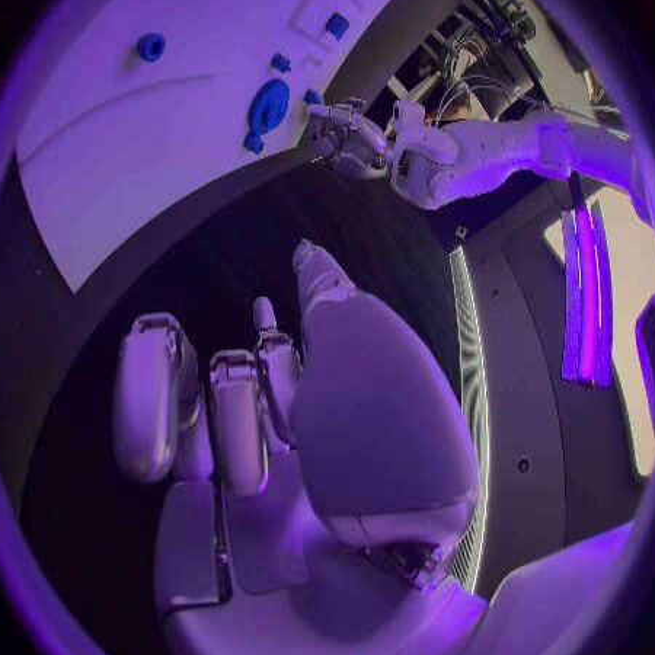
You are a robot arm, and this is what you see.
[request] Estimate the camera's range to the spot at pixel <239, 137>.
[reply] 179 millimetres.
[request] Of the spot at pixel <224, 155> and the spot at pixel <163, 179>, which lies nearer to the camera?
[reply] The spot at pixel <163, 179>.
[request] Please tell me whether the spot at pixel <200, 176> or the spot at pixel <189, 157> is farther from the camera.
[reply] The spot at pixel <200, 176>.
